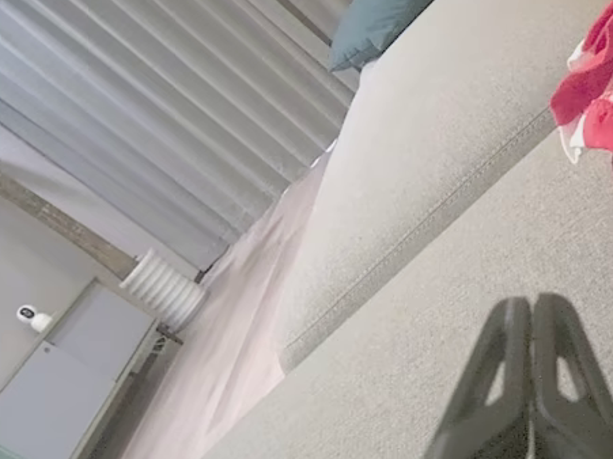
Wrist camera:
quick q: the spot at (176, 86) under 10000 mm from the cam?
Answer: yes
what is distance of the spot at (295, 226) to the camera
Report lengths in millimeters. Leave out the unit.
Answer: 3280
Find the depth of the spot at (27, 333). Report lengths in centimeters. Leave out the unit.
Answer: 347.2
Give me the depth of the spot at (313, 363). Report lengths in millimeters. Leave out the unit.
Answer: 510
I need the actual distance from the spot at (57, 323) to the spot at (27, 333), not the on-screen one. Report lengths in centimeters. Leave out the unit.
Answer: 39.6
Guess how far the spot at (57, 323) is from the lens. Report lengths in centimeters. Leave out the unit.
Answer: 315.2
